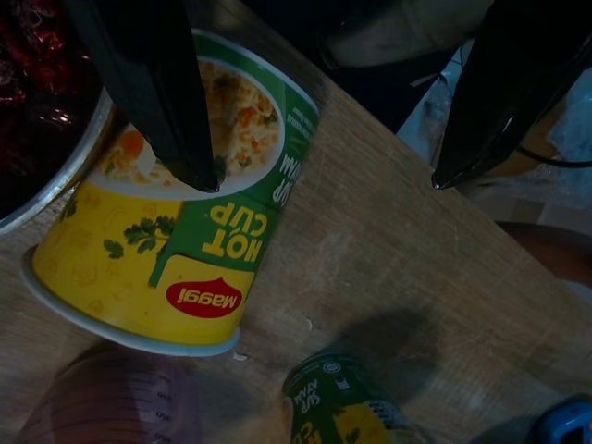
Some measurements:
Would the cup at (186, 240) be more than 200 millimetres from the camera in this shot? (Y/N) N
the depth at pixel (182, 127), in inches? 3.1
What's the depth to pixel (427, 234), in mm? 241
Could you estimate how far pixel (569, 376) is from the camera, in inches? 13.6
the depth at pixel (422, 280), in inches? 10.0
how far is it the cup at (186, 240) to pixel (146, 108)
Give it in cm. 5.5
